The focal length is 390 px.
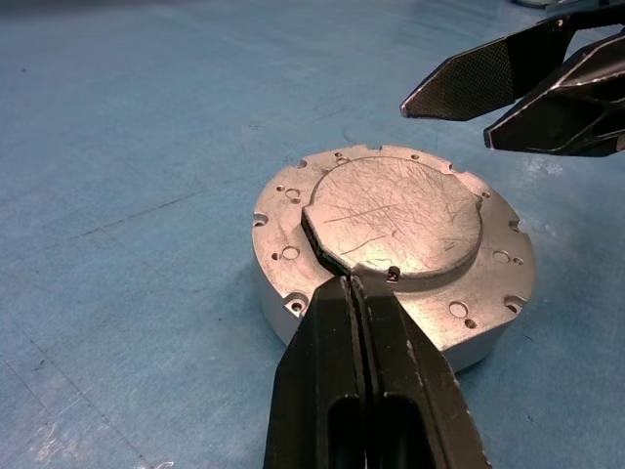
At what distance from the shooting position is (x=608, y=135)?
0.349ft

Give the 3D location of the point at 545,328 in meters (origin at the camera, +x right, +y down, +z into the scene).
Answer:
(0.091, 0.035, 0.148)

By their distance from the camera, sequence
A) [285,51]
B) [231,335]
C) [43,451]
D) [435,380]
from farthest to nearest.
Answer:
1. [285,51]
2. [231,335]
3. [43,451]
4. [435,380]

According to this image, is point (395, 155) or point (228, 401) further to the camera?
point (395, 155)

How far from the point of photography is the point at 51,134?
0.700 feet

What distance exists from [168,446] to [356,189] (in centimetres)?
9.6

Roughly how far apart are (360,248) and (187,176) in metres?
0.121

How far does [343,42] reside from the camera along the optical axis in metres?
0.408

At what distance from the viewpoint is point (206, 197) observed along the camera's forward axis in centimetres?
18.6

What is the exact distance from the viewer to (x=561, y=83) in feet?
0.314

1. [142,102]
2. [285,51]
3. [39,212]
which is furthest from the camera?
[285,51]

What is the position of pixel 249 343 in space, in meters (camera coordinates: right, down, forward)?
(-0.022, 0.036, 0.131)

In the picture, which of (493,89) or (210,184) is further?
(210,184)

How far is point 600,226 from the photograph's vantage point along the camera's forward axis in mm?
204

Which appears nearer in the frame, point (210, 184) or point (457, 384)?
point (457, 384)

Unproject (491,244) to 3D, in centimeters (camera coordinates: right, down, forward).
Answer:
(5.9, 0.2, 12.7)

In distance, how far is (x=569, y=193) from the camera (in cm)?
22.6

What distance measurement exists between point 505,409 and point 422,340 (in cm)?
7.7

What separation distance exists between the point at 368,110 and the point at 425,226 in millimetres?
187

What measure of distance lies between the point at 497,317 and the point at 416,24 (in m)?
0.517

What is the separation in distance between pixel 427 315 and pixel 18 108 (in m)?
0.264

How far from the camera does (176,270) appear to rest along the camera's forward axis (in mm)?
151

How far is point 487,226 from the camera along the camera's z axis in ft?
0.435
